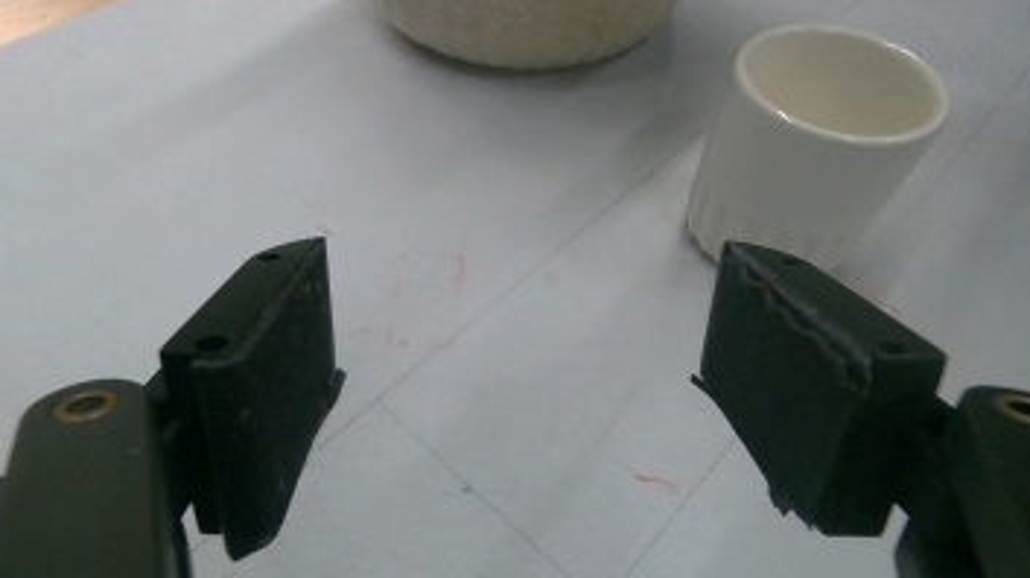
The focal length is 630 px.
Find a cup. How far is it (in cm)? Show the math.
Pixel: (812, 144)
Opposite edges: (717, 120), (901, 185)
Span in the image = sqrt((901 - 717)^2 + (185 - 120)^2) = 195 px
True span: about 5.8 cm
Distance from the camera = focal length * true span / span in the image = 630 * 5.8 / 195 = 18.7 cm
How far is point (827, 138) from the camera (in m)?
0.177
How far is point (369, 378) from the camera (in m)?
0.208
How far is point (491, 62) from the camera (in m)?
0.293
